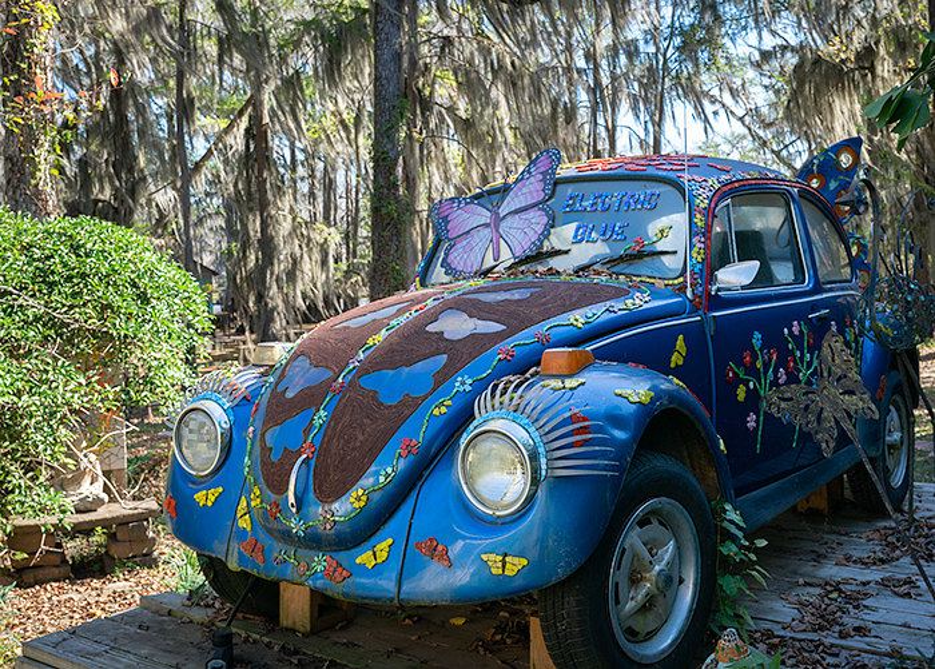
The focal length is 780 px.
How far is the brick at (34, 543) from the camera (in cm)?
544.5
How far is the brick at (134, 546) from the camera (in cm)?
581.2
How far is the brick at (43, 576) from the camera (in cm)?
552.7
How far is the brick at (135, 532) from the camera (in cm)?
582.8
